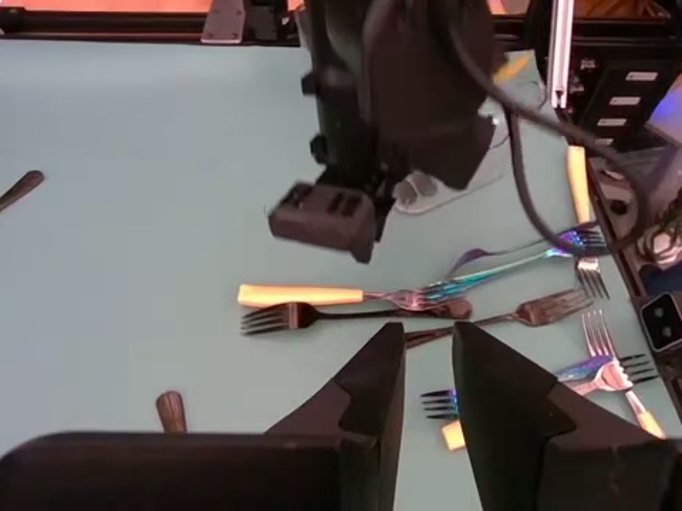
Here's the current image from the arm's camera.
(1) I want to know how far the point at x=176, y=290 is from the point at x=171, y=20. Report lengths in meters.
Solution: 0.416 m
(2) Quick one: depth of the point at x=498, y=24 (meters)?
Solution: 0.633 m
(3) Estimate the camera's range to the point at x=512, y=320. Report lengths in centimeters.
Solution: 40.5 cm
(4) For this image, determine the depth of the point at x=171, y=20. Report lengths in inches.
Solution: 25.4 in
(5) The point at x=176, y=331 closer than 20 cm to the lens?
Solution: Nope
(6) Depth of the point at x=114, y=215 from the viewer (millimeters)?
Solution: 481 mm
